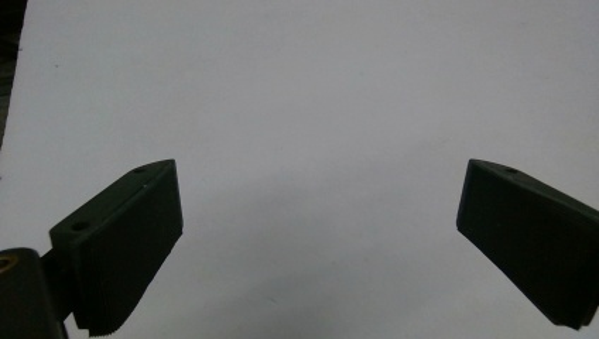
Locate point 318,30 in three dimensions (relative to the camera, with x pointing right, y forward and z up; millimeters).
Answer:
(16, 253, 115)

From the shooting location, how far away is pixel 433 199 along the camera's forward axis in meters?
0.18

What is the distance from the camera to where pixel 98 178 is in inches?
7.13

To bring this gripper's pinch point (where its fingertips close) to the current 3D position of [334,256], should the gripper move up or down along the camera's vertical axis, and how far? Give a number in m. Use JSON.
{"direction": "down", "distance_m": 0.044}

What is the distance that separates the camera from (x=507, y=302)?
15.2 cm

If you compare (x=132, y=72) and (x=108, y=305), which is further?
(x=132, y=72)

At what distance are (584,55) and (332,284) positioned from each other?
0.908ft

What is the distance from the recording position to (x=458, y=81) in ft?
0.75

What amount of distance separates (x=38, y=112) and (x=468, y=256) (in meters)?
0.28

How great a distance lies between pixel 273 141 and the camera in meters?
0.20

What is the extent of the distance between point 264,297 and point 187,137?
11.1cm

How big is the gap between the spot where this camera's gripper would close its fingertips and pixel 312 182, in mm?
72

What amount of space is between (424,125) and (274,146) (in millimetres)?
102

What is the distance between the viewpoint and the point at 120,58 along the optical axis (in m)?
0.23

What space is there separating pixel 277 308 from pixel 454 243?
100 mm

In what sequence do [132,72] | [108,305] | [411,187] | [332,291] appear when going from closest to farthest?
[108,305], [332,291], [411,187], [132,72]

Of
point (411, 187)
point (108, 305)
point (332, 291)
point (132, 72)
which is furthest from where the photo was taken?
point (132, 72)

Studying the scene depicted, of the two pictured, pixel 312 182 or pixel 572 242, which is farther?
pixel 312 182

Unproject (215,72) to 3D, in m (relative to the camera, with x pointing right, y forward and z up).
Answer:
(-0.062, 0.227, 0.072)

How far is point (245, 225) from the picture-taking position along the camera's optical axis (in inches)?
6.67

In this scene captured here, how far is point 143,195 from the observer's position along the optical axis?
0.08 m

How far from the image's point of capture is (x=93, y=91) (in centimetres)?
21.5

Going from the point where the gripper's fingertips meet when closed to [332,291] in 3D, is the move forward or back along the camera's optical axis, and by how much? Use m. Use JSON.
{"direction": "forward", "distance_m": 0.041}

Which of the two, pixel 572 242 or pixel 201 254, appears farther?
pixel 201 254

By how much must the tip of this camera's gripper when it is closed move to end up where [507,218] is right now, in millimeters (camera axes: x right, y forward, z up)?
(45, -31, -11)

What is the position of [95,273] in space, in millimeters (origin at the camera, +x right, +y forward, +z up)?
(-41, 61, -21)

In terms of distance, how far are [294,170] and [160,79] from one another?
4.86 inches
